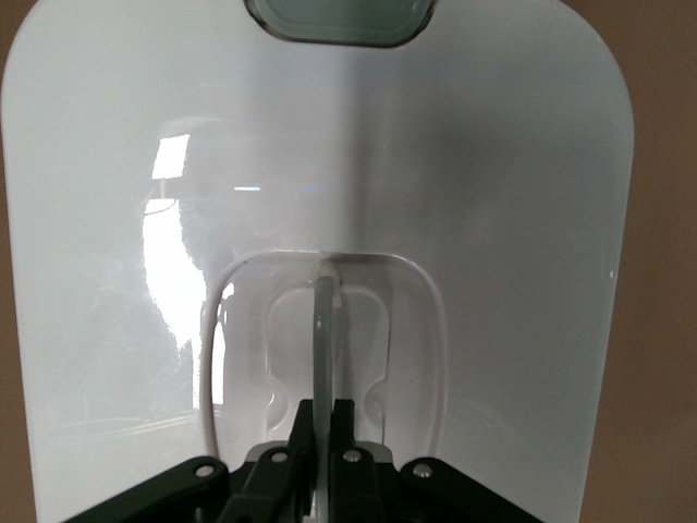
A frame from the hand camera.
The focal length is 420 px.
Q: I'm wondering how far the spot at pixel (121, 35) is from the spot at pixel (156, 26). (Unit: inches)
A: 0.5in.
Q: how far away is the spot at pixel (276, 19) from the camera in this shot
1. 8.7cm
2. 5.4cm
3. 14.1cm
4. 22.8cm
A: 3.
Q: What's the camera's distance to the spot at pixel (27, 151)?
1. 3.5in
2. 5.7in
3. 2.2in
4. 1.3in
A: 2.
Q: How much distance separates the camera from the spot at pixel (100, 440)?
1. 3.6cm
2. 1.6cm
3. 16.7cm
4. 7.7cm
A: 3.
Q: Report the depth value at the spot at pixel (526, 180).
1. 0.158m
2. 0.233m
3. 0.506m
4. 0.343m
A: 1.
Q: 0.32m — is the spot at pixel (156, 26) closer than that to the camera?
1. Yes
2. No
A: 1.
